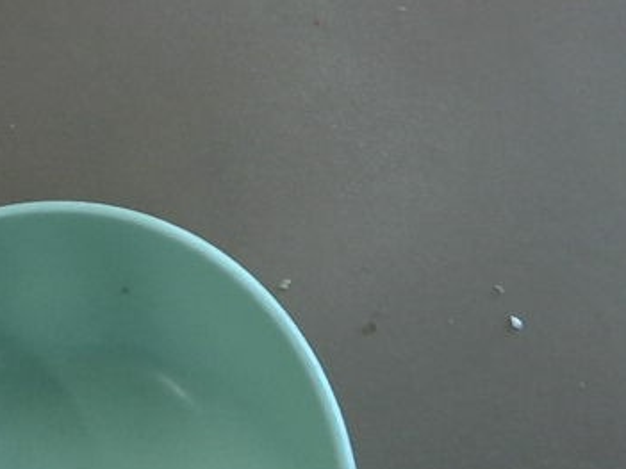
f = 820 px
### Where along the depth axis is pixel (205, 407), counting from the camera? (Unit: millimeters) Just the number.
213

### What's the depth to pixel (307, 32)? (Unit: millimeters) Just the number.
258

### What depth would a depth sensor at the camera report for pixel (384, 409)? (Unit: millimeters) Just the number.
216

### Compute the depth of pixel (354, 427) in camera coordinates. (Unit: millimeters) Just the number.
215

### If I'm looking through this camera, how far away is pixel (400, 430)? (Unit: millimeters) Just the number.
214

